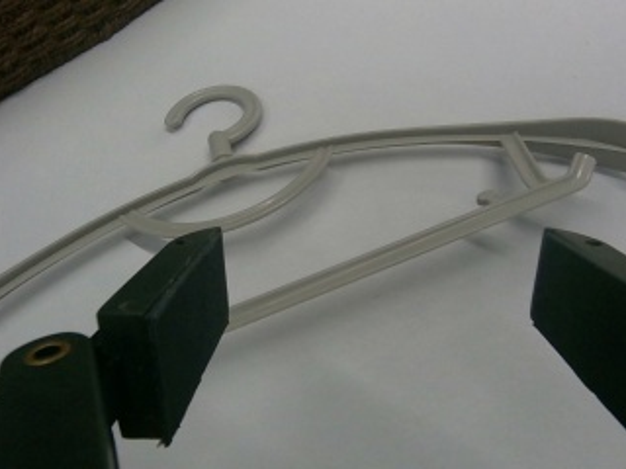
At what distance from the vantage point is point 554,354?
18.0 cm

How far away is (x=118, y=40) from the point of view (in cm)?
35.7

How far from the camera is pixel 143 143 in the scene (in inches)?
11.32

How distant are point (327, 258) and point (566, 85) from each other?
0.19 m

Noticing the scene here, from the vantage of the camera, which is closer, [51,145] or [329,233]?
[329,233]

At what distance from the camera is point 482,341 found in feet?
0.61

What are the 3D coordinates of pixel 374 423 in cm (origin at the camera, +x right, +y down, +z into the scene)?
(2.6, 7.9, 17.7)

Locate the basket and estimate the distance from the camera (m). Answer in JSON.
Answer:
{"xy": [14, 49], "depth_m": 0.318}

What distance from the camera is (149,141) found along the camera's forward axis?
28.7cm

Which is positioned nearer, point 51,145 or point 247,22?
point 51,145

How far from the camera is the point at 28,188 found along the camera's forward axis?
0.28 meters

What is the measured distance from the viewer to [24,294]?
23.7 cm

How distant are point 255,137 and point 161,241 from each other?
0.09m

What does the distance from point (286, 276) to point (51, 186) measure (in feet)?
0.56

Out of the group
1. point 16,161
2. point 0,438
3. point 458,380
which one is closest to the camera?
point 0,438

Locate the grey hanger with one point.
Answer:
[403, 135]

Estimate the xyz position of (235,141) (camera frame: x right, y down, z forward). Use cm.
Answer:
(-4.8, -5.9, 27.3)

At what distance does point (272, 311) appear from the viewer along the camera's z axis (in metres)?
0.20

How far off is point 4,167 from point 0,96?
0.07m
